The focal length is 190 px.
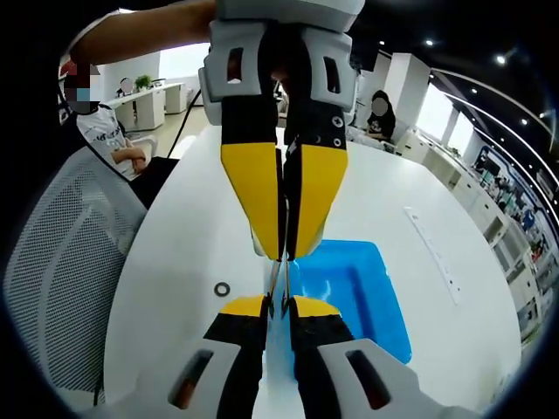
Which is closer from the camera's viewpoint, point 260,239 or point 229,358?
point 229,358

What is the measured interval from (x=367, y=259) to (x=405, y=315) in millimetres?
118

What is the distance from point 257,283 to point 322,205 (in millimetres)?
173

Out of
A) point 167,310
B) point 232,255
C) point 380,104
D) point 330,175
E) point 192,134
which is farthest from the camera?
point 192,134

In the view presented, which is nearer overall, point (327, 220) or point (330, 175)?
point (330, 175)

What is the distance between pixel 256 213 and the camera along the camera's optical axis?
0.239 feet

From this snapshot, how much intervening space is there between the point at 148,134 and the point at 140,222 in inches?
119.77

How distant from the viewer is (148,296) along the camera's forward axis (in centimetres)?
16.5

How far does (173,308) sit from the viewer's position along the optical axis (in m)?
0.166

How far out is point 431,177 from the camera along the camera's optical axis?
2.356ft

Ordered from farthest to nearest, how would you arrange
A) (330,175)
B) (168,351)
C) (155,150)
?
(155,150), (168,351), (330,175)

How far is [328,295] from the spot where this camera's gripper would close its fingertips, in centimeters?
11.6

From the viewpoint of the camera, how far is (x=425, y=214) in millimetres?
424

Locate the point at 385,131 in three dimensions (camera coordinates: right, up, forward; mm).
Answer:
(1251, 991, 1823)

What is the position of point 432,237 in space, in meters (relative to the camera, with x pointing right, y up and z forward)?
(0.380, -0.062, 0.349)

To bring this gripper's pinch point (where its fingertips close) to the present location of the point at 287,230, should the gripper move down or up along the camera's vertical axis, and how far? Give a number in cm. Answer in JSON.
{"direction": "up", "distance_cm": 5.4}

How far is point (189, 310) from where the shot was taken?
0.170 metres

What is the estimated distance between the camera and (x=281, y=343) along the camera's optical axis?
0.164 m

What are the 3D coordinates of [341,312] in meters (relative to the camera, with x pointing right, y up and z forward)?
(0.075, -0.124, 0.201)

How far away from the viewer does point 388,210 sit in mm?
391

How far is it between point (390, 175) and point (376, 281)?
492 mm

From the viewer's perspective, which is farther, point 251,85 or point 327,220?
point 327,220

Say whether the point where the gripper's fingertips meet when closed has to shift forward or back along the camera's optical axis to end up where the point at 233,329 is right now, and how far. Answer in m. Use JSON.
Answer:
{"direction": "back", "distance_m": 0.056}

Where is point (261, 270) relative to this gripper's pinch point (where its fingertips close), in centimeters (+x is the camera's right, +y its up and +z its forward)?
(-3.0, -1.2, 10.6)

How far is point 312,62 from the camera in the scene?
2.78 inches

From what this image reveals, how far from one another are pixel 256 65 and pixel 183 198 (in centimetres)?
28.9

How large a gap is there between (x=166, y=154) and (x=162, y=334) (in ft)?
7.424
